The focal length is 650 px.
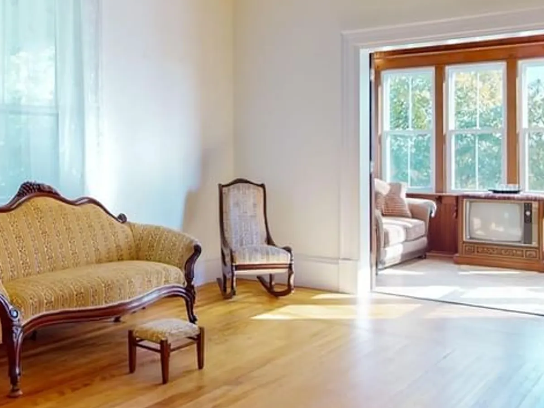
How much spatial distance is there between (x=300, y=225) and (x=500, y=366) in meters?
2.49

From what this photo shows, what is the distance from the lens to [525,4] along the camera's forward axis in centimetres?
472

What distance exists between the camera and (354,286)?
5.73 meters

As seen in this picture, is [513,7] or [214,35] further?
[214,35]

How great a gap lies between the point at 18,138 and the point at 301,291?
2784 mm

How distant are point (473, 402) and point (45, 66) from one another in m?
3.34

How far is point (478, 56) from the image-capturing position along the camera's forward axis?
7.62m

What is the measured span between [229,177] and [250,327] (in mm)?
2039

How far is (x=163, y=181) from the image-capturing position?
18.1 ft

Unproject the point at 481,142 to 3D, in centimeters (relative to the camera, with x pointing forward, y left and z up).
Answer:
(776, -244, 76)

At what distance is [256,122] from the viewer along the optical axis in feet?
20.2

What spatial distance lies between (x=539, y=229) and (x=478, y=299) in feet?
6.45

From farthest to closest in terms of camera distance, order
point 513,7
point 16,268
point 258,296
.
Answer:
point 258,296 → point 513,7 → point 16,268

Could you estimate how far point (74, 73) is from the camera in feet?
14.8

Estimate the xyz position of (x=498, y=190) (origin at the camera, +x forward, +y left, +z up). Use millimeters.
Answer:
(7513, -2530, 191)

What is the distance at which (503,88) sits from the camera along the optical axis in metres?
7.57

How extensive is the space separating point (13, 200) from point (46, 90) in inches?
32.3

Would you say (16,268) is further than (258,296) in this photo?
No

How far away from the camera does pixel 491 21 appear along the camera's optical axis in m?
4.84

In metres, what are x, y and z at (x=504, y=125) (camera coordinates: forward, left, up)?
(7.58, -2.65, 0.94)

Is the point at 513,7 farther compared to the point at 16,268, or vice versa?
the point at 513,7

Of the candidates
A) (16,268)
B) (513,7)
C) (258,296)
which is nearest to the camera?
(16,268)

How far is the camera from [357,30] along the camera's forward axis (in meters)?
5.48
